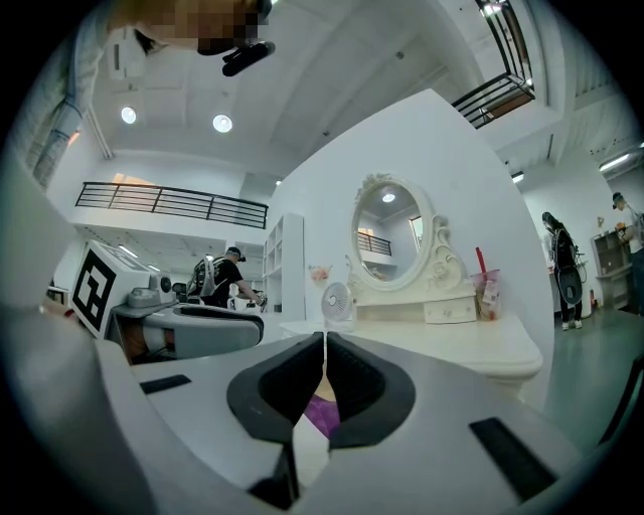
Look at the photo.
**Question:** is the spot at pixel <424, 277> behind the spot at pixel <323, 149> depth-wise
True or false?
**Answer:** False

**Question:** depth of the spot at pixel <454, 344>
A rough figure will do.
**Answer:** Roughly 0.2 m

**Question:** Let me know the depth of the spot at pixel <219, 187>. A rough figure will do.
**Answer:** Roughly 3.4 m

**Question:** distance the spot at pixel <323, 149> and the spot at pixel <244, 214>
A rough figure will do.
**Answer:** Roughly 2.7 m

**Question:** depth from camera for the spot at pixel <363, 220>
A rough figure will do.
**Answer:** Roughly 1.0 m

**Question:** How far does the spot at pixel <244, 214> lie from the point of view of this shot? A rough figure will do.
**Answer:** Roughly 3.4 m

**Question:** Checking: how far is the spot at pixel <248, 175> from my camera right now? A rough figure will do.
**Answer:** Roughly 4.0 m

